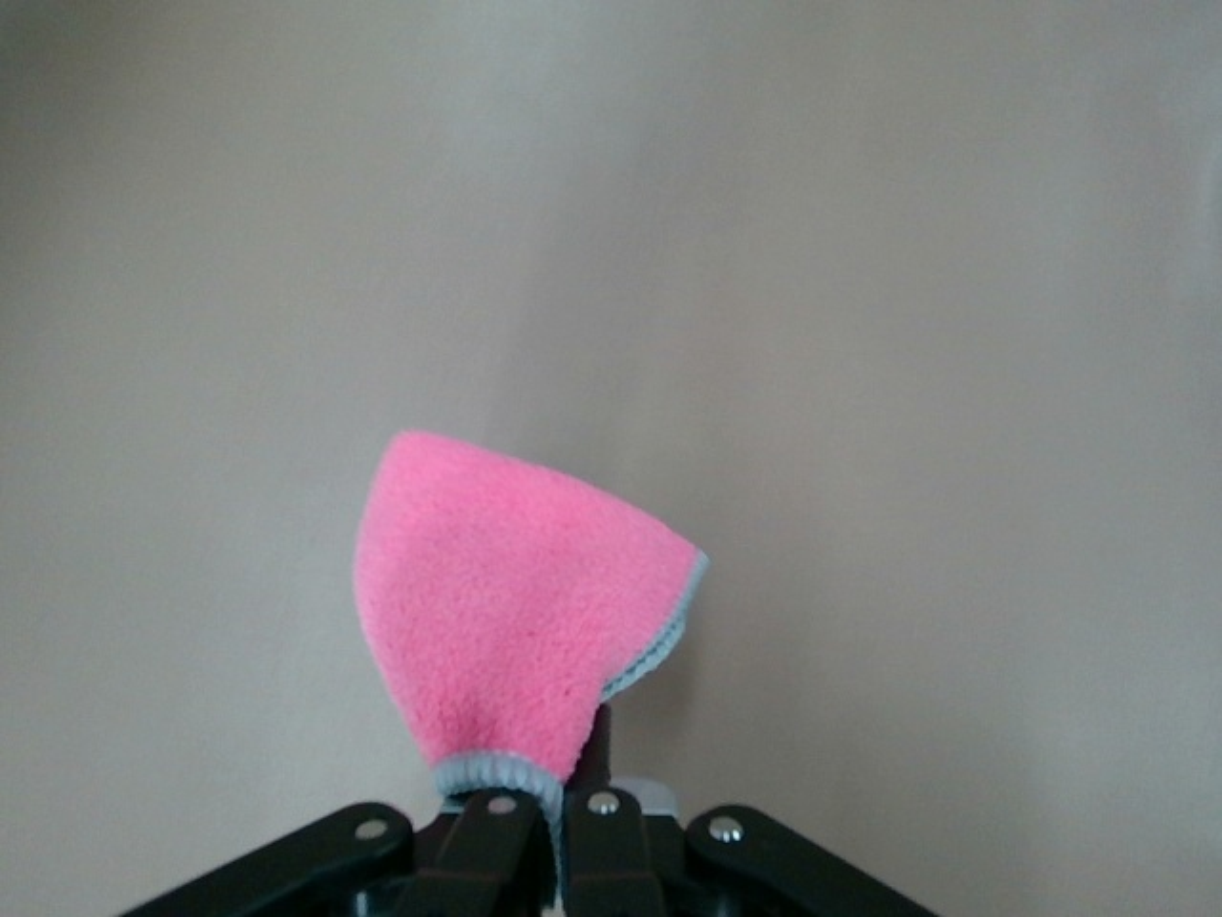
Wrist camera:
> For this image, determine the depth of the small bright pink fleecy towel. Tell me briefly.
About 161 millimetres.
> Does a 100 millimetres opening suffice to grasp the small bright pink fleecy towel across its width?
Yep.
